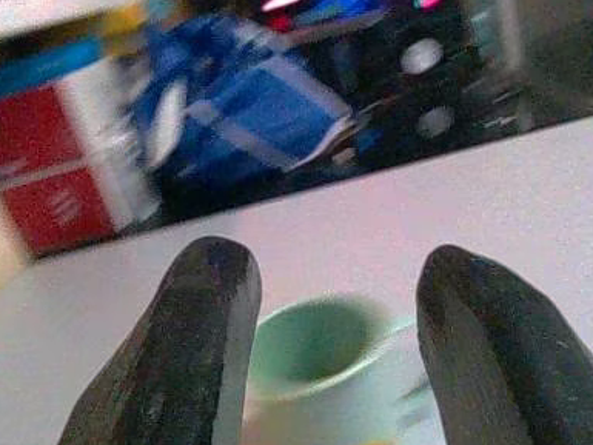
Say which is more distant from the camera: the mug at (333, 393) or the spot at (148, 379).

The mug at (333, 393)

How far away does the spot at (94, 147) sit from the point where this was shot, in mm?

770 millimeters

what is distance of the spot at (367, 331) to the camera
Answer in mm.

311 millimeters

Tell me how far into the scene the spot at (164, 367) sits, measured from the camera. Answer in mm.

65 millimeters

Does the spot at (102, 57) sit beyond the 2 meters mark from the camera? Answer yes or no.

No

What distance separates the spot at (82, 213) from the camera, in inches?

31.3 inches

